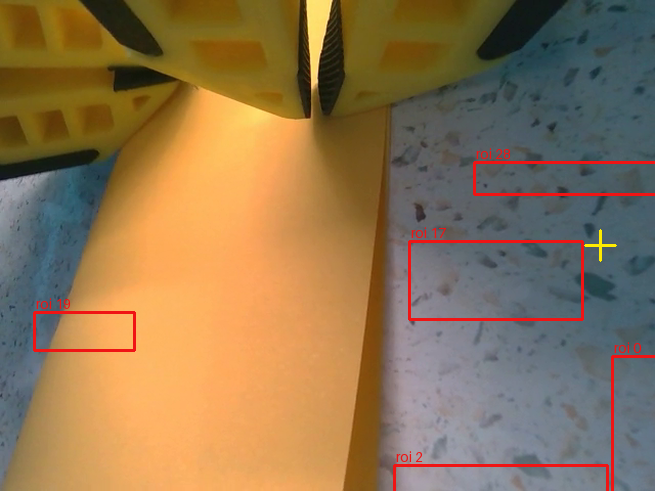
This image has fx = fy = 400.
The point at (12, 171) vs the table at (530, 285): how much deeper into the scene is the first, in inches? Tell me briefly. The gap is 2.3 inches.
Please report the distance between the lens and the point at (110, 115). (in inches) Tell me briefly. About 4.9 inches from the camera.
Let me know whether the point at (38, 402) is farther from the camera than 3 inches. Yes
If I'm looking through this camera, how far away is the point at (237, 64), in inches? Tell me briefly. The camera is 2.7 inches from the point at (237, 64).
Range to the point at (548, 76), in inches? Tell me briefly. 2.6 inches from the camera.
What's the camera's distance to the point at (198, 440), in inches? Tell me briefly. Roughly 3.4 inches from the viewpoint.
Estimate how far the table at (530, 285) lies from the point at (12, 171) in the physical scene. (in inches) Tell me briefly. Roughly 5.6 inches.
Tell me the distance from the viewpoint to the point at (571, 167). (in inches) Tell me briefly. Approximately 2.4 inches.
